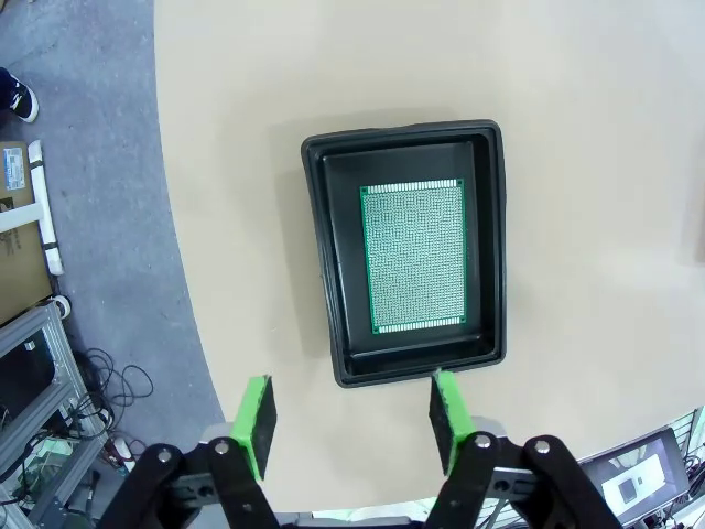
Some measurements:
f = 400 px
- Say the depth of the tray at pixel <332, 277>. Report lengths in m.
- 0.283 meters
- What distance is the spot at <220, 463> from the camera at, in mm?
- 99 millimeters
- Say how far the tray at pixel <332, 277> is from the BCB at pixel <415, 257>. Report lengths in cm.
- 6.8 centimeters
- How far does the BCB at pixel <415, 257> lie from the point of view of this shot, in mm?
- 304 millimeters
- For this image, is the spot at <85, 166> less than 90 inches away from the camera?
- Yes
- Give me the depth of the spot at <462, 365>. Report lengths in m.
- 0.305 meters
